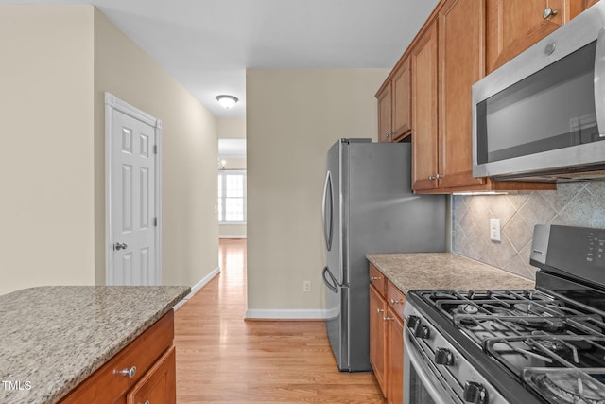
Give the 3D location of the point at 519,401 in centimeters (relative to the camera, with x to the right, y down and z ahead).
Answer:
(44, 41, 67)

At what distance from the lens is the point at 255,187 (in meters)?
3.48

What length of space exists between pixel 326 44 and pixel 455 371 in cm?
278

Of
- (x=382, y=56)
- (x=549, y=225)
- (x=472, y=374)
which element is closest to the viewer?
(x=472, y=374)

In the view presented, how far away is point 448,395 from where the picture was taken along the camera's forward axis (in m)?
0.97

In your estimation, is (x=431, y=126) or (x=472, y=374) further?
(x=431, y=126)

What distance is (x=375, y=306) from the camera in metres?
2.10

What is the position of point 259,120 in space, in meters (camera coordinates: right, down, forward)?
(-0.46, -0.86, 3.47)

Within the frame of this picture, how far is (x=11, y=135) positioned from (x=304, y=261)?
2.64 m

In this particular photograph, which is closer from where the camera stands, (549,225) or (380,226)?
(549,225)

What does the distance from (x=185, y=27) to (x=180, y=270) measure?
8.50ft

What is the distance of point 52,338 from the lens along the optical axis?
2.95 ft

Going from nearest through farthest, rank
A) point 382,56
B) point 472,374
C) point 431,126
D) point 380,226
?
point 472,374 < point 431,126 < point 380,226 < point 382,56

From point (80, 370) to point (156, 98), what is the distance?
3148mm

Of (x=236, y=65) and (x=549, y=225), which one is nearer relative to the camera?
(x=549, y=225)

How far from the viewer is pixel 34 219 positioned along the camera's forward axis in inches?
93.0

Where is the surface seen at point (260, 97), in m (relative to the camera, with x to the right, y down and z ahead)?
(-0.44, -1.10, 3.47)

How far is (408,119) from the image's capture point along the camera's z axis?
2.29 meters

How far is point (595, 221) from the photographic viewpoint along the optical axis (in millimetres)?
1247

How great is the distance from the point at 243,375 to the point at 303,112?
2509 mm

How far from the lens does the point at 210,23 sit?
2.60m

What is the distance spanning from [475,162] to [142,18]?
2613mm

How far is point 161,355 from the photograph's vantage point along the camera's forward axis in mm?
1207
